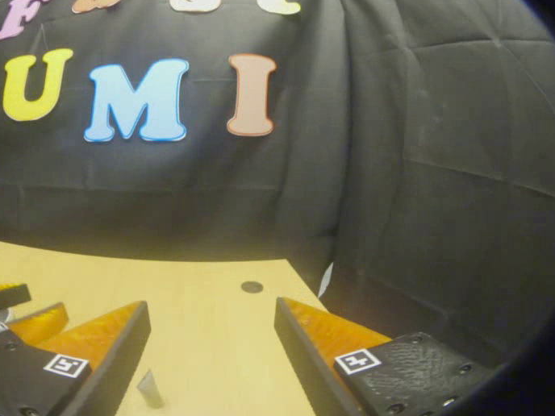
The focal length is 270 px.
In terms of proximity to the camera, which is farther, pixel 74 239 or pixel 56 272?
pixel 74 239

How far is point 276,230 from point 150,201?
0.402 metres

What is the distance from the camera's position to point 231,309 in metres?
0.492

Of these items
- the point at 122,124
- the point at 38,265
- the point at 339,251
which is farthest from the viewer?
the point at 339,251

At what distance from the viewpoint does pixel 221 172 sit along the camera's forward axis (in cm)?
72.4

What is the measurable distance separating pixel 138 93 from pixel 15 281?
0.674 m

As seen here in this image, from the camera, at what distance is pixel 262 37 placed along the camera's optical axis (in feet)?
2.122

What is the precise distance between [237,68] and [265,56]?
10.9cm

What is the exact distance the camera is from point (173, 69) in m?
0.597

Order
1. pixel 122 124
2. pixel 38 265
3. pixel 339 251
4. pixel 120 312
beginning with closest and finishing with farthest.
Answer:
1. pixel 120 312
2. pixel 38 265
3. pixel 122 124
4. pixel 339 251

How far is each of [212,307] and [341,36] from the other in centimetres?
98.1

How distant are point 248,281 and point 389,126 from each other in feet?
1.958

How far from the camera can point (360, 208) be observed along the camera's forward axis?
749 mm

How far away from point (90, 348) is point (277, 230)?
74.9cm

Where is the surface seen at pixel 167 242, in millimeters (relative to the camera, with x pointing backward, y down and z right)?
(-728, 125, -331)

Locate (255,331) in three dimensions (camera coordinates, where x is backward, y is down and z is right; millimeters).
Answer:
(-434, 265, -27)

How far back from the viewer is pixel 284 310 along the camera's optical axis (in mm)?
144

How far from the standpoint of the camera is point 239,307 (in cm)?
50.2

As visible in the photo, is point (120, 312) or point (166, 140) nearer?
point (120, 312)

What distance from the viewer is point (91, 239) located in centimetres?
64.9

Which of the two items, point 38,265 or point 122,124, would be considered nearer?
point 38,265

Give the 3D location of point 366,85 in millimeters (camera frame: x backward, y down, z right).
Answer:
(-683, -409, 302)

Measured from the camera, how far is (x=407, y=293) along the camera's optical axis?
0.590 metres
